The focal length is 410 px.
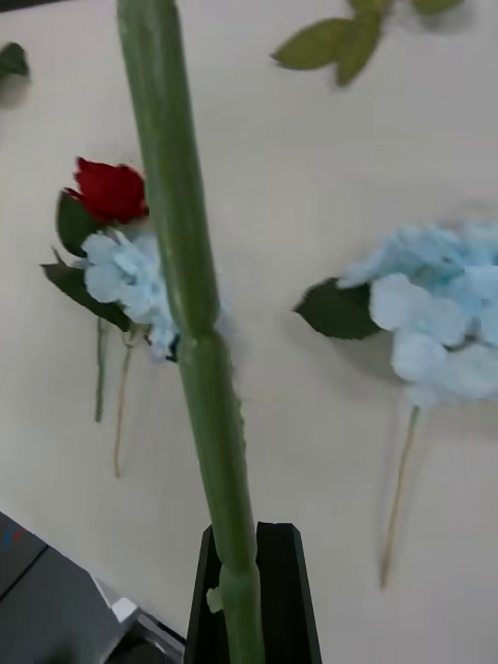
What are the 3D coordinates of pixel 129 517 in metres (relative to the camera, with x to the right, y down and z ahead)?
(-0.139, 0.223, 0.491)

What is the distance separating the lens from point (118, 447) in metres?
0.498

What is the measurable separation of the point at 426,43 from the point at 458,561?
430 mm

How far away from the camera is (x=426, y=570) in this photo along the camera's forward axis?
340 mm

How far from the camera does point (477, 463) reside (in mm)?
322

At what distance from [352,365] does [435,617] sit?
0.221 meters

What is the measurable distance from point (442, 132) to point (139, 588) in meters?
0.574

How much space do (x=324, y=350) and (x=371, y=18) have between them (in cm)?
29.0

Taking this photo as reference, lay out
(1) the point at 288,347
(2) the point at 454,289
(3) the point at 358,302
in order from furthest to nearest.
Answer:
(1) the point at 288,347 > (3) the point at 358,302 > (2) the point at 454,289

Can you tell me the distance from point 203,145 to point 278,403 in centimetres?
28.4

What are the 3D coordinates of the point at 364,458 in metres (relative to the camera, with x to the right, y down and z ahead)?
(0.108, 0.111, 0.363)

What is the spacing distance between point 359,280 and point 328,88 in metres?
0.193

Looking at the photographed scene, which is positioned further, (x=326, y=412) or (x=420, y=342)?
(x=326, y=412)

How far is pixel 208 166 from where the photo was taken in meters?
0.435

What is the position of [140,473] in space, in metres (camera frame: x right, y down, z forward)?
(-0.122, 0.166, 0.482)

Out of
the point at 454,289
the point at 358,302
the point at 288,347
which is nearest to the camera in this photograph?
the point at 454,289

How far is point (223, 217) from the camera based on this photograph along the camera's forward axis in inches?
16.78

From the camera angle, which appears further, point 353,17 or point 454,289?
point 353,17

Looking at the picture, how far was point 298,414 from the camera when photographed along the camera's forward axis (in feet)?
1.283

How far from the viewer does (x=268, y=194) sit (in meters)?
0.403

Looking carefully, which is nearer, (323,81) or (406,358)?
(406,358)

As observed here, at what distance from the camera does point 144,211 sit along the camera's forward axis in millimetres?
459

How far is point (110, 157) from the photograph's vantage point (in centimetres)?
50.0
